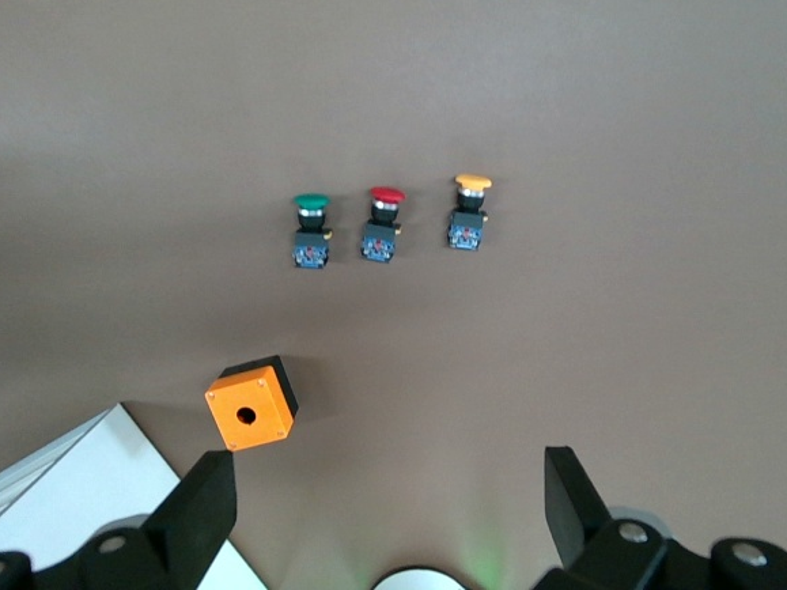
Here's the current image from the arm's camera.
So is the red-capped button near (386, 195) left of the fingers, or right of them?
Hmm, left.

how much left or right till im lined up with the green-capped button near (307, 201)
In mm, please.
I'd say 109 millimeters to the left.

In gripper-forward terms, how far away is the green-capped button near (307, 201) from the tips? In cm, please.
40.9 centimeters in the pointing direction.

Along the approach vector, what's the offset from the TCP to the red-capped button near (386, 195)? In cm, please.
40.8 centimeters from the fingertips.

